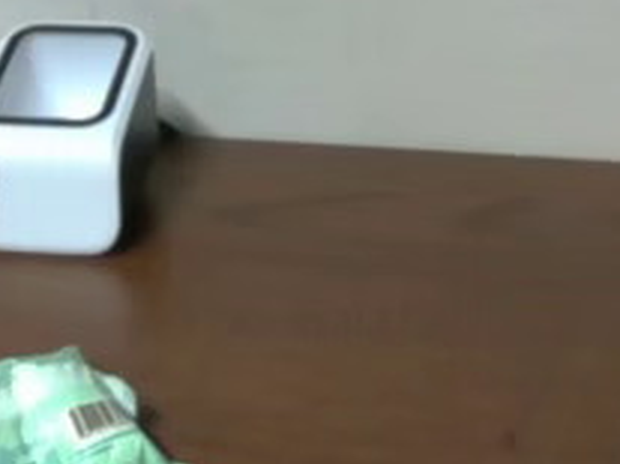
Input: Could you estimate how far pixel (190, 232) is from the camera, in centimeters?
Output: 51.9 centimeters
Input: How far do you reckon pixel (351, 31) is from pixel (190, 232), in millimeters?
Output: 162 millimeters
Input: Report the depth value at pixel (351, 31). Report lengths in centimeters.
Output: 58.4 centimeters
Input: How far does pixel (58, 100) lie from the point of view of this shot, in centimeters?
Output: 50.3 centimeters
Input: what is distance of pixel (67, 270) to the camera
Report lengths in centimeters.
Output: 48.5 centimeters
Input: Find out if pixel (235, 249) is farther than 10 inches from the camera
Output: yes
